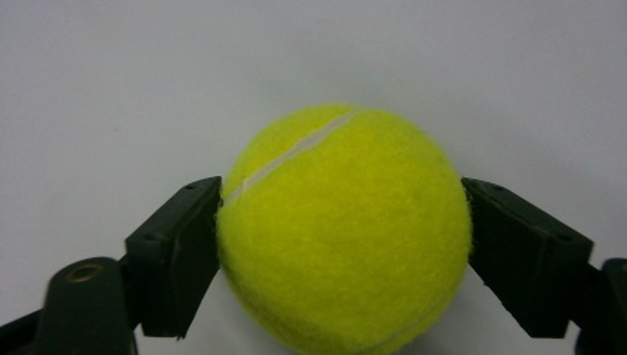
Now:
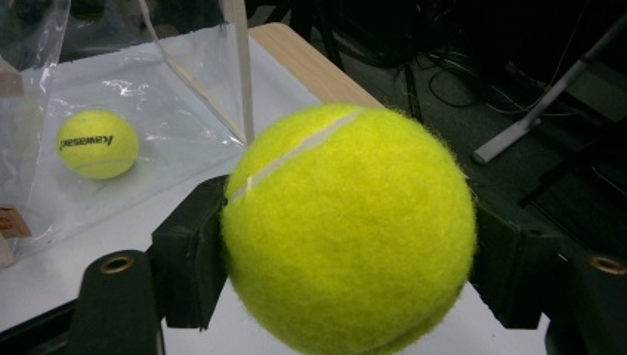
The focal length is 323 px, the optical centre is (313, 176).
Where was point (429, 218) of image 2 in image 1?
moved
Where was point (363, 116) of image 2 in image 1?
moved
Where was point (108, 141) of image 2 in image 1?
out of view
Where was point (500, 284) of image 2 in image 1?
on the gripper
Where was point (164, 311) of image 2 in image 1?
on the gripper
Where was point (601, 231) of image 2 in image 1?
out of view
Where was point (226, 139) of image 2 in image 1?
out of view
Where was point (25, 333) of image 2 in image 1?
on the gripper
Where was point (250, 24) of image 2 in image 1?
out of view
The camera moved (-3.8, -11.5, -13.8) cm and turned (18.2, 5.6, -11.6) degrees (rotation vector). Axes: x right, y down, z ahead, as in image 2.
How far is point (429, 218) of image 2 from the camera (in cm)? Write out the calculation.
Match in image 1: it moved, so can't triangulate
Depth by eye ≈ 6.8 cm
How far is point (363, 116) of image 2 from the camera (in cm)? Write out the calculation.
Match in image 1: it moved, so can't triangulate
Depth by eye ≈ 7.6 cm
